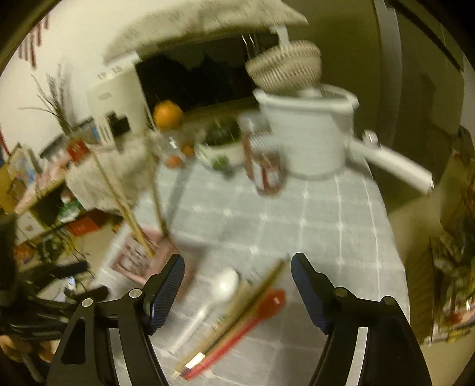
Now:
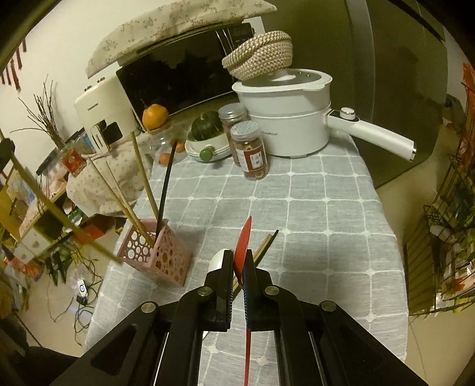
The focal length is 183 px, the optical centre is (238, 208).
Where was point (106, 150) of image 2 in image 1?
[113, 144]
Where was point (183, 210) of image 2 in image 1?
[188, 221]
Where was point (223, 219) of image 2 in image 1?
[230, 236]
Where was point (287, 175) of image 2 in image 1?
[302, 196]
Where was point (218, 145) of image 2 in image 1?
[232, 155]
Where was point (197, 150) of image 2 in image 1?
[209, 157]
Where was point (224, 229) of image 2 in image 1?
[231, 246]
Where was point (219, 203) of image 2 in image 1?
[228, 218]
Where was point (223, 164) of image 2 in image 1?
[235, 176]
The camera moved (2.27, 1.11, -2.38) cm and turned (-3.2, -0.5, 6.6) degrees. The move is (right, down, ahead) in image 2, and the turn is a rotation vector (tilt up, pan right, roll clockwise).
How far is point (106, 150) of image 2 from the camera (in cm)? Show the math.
In image 1: (113, 144)
Lens distortion: too large to triangulate
Depth ≈ 50.7 cm
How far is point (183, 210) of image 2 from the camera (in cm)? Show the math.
In image 1: (188, 221)
Lens distortion: small
With the camera's turn undone = (188, 221) rotated by (3.2, 0.5, -6.6) degrees = (191, 216)
Disparity in x = 191 − 183 = 8 px, too small to triangulate
Depth ≈ 38.9 cm
